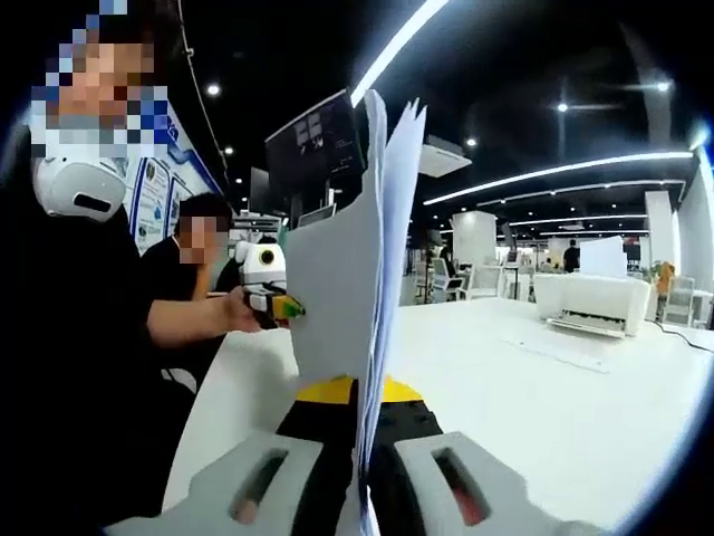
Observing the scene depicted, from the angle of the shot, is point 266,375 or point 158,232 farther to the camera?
point 158,232

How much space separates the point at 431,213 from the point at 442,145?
3.192 metres

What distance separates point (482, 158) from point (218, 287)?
13.897 ft

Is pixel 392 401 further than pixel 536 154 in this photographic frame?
No

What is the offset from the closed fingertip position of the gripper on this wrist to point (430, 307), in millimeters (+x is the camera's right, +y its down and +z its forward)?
(260, 83, 724)

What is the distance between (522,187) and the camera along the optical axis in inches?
159.92

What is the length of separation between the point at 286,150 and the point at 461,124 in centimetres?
270.2

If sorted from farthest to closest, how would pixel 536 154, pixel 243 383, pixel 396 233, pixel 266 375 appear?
pixel 536 154 → pixel 266 375 → pixel 243 383 → pixel 396 233

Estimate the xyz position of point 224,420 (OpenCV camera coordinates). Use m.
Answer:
(-0.142, 0.160, 0.184)

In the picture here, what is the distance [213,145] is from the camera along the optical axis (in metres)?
2.892

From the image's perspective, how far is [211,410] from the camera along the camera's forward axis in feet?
0.637

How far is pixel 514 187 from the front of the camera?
4.171 m

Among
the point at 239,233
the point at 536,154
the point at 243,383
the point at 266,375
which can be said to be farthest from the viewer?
the point at 239,233

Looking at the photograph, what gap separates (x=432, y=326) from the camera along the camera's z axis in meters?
0.602

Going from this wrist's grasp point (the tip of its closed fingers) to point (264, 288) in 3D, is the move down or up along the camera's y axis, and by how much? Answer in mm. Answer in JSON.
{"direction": "up", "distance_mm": 29}

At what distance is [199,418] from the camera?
0.173 m

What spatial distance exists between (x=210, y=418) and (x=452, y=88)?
9.802ft

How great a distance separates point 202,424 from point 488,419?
0.309 meters

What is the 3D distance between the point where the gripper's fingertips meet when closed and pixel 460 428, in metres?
0.159

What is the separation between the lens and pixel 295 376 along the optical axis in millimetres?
311

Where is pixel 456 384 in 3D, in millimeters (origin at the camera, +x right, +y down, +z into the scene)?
(140, 162, 285)

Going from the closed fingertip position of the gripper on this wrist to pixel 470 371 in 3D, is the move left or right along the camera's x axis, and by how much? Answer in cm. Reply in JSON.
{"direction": "right", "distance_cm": 16.9}

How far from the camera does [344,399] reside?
0.284 ft

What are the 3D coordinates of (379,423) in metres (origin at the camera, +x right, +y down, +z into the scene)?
(0.007, 0.052, 0.068)

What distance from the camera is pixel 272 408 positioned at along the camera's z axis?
226 millimetres

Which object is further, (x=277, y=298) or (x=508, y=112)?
(x=508, y=112)

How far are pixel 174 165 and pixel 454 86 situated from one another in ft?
10.872
